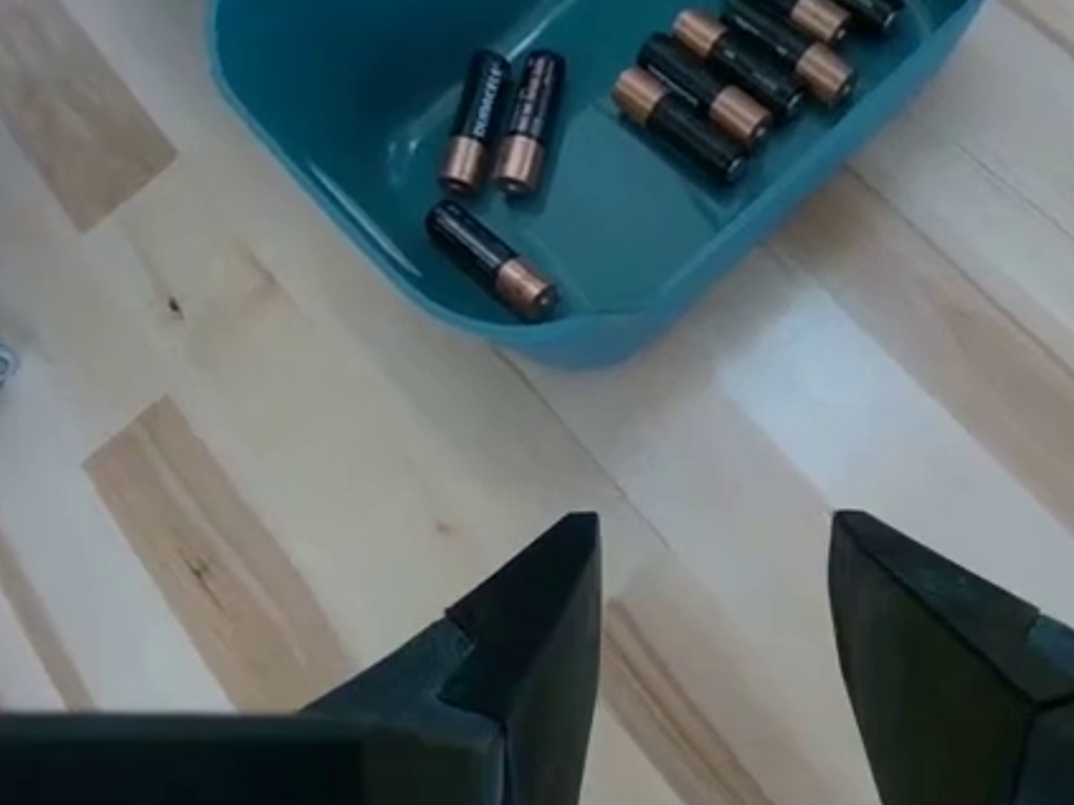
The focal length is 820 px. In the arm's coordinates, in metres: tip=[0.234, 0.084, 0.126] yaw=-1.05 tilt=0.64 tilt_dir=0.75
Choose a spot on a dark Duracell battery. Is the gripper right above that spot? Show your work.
Dark Duracell battery: pixel (459, 236)
Going straight down, the gripper lands at: (747, 597)
Gap right in the image ≈ -0.085 m
Gap up in the image ≈ 0.111 m
Image right, in the arm's axes = (cos(yaw), sin(yaw)) = (cos(-1.05), sin(-1.05)) = (0.498, -0.867)
Image up, in the arm's axes = (-sin(yaw), cos(yaw)) = (0.867, 0.498)
Move = gap right * image right + gap up * image up = -0.085 * (0.498, -0.867) + 0.111 * (0.867, 0.498) = (0.054, 0.129) m
Goal = tip + move = (0.234, 0.084) + (0.054, 0.129) = (0.288, 0.213) m
Distance to move = sqrt(0.054^2 + 0.129^2) = 0.140 m
Lined up (within 0.02 m)? 0.140 >= 0.02, so no
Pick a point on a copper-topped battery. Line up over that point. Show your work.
Copper-topped battery: pixel (809, 21)
Going straight down, the gripper lands at: (747, 597)
Gap right in the image ≈ 0.027 m
Gap up in the image ≈ 0.177 m
Image right, in the arm's axes = (cos(yaw), sin(yaw)) = (cos(-1.05), sin(-1.05)) = (0.498, -0.867)
Image up, in the arm's axes = (-sin(yaw), cos(yaw)) = (0.867, 0.498)
Move = gap right * image right + gap up * image up = 0.027 * (0.498, -0.867) + 0.177 * (0.867, 0.498) = (0.167, 0.065) m
Goal = tip + move = (0.234, 0.084) + (0.167, 0.065) = (0.401, 0.149) m
Distance to move = sqrt(0.167^2 + 0.065^2) = 0.179 m
Lined up already (within 0.02 m)? 0.179 >= 0.02, so no
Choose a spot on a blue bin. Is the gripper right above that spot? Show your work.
Blue bin: pixel (348, 26)
Going straight down, the gripper lands at: (747, 597)
Gap right in the image ≈ -0.109 m
Gap up in the image ≈ 0.164 m
Image right, in the arm's axes = (cos(yaw), sin(yaw)) = (cos(-1.05), sin(-1.05)) = (0.498, -0.867)
Image up, in the arm's axes = (-sin(yaw), cos(yaw)) = (0.867, 0.498)
Move = gap right * image right + gap up * image up = -0.109 * (0.498, -0.867) + 0.164 * (0.867, 0.498) = (0.088, 0.176) m
Goal = tip + move = (0.234, 0.084) + (0.088, 0.176) = (0.322, 0.260) m
Distance to move = sqrt(0.088^2 + 0.176^2) = 0.197 m
Lined up (within 0.02 m)? 0.197 >= 0.02, so no
